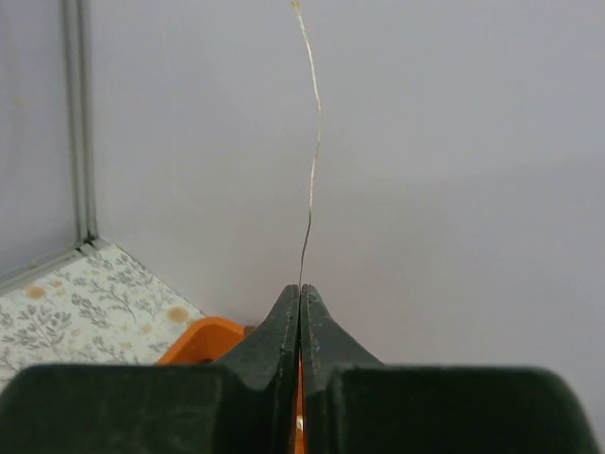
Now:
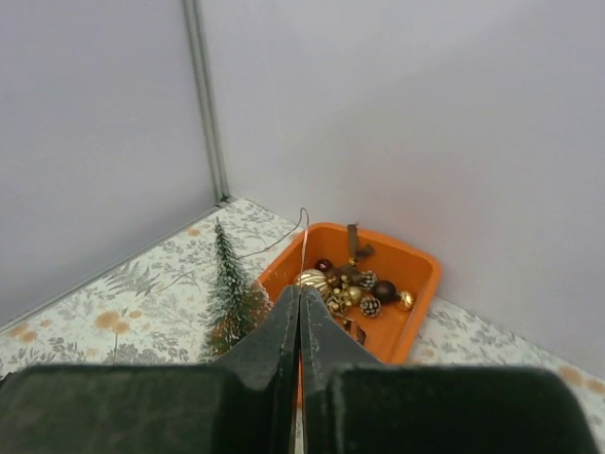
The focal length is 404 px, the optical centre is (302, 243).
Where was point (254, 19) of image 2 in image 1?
[164, 46]
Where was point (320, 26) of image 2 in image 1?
[254, 91]
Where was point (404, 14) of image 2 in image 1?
[366, 120]
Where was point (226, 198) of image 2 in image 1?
[92, 240]
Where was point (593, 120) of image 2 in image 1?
[551, 308]
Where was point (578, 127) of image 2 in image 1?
[534, 309]
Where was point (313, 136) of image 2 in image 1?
[220, 210]
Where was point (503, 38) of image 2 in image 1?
[479, 192]
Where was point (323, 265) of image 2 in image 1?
hidden
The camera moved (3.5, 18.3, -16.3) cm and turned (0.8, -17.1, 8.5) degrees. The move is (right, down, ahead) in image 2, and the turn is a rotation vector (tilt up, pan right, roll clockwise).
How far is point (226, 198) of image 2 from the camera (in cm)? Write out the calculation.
Same point in image 1: (92, 240)
Lens distortion: small
Corrected for the turn = (92, 240) rotated by (-0.8, 17.1, -8.5) degrees = (230, 265)
Shift in y = 265 - 198 = 67 px
Pixels from centre = 265 - 243 = 22 px
Depth = (focal length * move down - pixels from centre * move ahead) / shift = (404 * 18.3 - 22 * (-16.3)) / 67 = (7393.2 - (-358.6)) / 67 = 7751.8 / 67 = 115.7 cm
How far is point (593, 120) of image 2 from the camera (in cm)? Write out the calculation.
Same point in image 1: (551, 308)
Lens distortion: small
Corrected for the turn = (551, 308) rotated by (-0.8, 17.1, -8.5) degrees = (774, 274)
Shift in x = 774 - 593 = 181 px
Pixels from centre = 774 - 302 = 472 px
Depth = (focal length * move right - pixels from centre * move ahead) / shift = (404 * 3.5 - 472 * (-16.3)) / 181 = (1414 - (-7693.6)) / 181 = 9107.6 / 181 = 50.3 cm
